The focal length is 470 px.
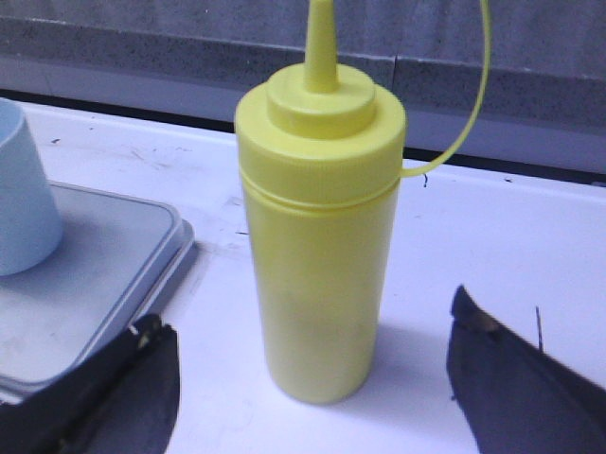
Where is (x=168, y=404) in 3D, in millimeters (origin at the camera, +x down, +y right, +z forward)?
(43, -30, 108)

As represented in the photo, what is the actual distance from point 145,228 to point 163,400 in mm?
220

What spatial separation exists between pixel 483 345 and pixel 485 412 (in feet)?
0.045

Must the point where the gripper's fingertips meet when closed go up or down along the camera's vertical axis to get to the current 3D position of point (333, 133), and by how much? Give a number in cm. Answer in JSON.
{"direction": "up", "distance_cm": 5.9}

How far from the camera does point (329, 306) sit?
199mm

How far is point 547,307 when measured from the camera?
0.999 feet

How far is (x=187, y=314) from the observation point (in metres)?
0.304

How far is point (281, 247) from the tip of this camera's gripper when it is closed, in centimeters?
6.4

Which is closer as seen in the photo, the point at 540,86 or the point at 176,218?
the point at 176,218

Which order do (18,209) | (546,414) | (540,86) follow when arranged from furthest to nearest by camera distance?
(540,86) → (18,209) → (546,414)

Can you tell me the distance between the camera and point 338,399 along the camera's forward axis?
0.257 m

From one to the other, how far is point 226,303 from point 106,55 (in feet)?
0.913

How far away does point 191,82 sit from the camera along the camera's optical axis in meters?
0.436

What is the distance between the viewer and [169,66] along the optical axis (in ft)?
1.403

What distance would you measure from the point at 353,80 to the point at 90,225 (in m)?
0.224

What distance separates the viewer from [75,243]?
11.87 inches

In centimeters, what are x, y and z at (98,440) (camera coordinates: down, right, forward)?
(3.7, -3.3, 7.7)

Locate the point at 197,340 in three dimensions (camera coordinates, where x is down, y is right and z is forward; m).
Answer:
(0.077, -0.063, 0.289)

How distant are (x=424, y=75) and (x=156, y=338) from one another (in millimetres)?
326

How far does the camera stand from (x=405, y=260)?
33.7 cm

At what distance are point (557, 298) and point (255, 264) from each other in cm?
21.9

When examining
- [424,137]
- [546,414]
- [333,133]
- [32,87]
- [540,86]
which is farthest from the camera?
[32,87]

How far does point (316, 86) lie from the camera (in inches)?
6.23

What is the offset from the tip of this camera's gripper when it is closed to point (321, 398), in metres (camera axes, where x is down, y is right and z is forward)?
(0.067, 0.009, 0.136)

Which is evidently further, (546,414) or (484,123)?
(484,123)

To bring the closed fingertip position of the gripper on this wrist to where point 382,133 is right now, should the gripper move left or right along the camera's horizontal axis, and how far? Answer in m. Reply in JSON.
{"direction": "right", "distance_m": 0.025}
